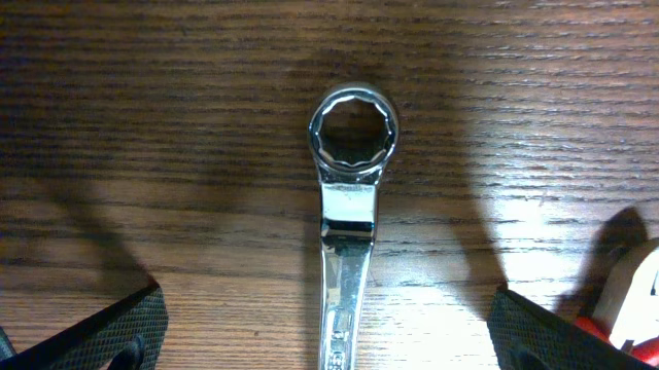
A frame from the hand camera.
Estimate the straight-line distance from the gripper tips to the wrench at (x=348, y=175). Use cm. 4.3 cm
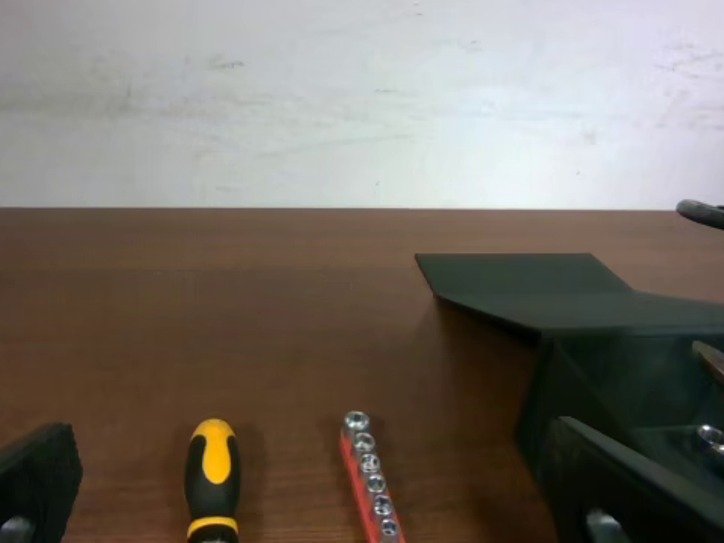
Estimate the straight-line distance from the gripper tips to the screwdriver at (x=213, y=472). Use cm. 17.7 cm
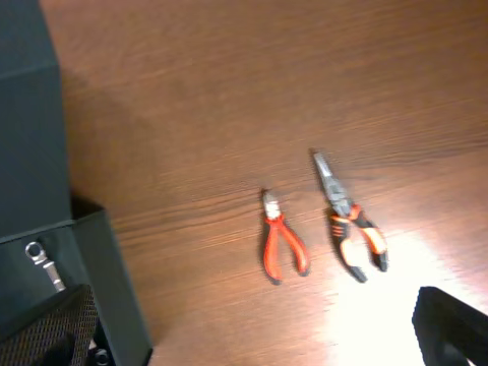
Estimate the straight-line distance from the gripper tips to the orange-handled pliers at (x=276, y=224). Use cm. 29.1 cm
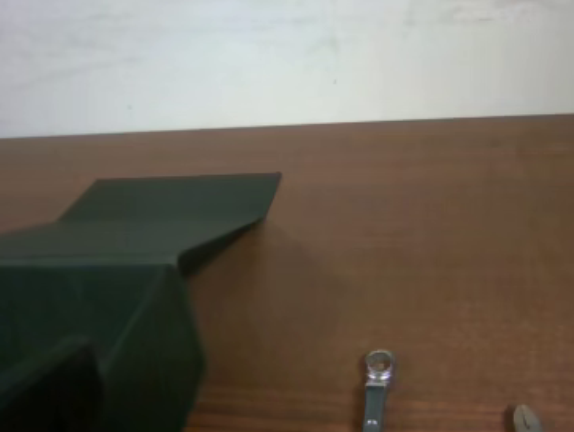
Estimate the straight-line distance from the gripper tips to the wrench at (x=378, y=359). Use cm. 23.0 cm
